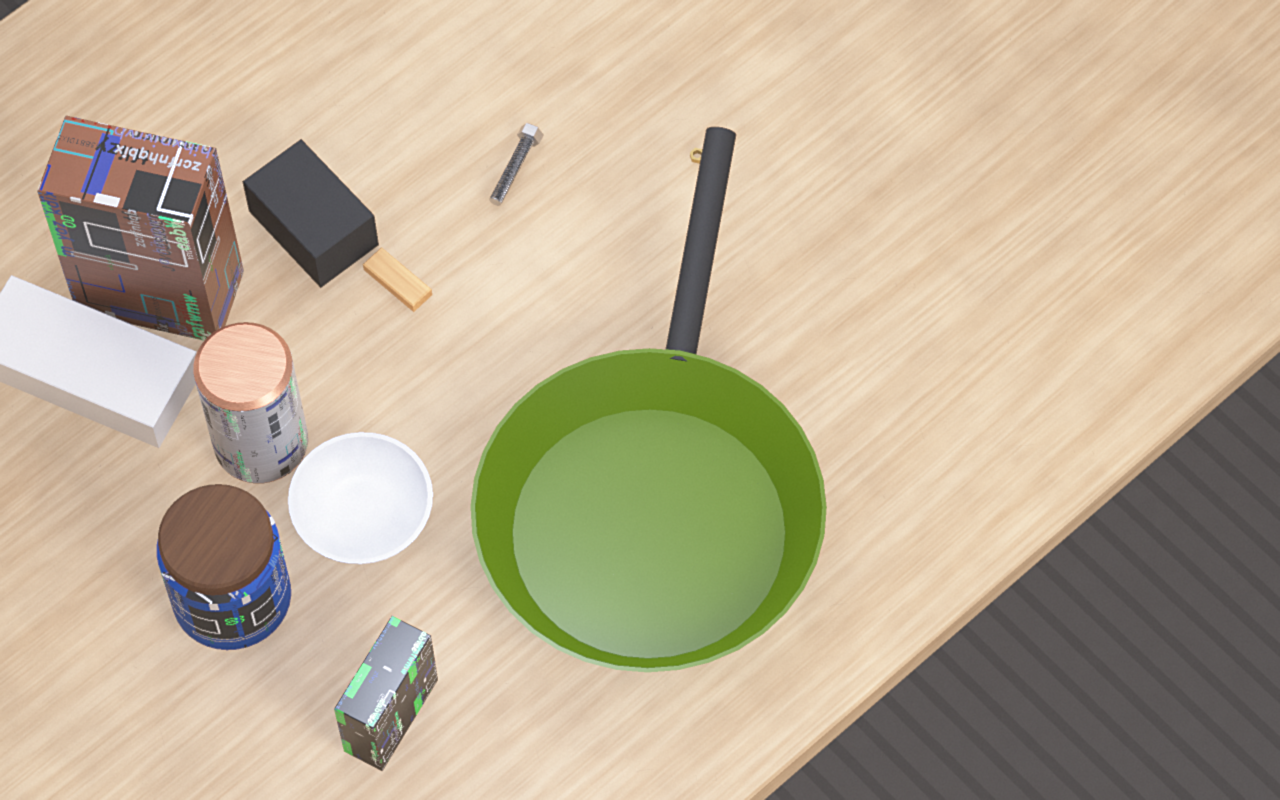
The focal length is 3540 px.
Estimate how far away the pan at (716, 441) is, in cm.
248.2
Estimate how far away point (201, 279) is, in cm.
240.3
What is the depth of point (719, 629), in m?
2.386
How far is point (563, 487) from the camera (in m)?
2.433
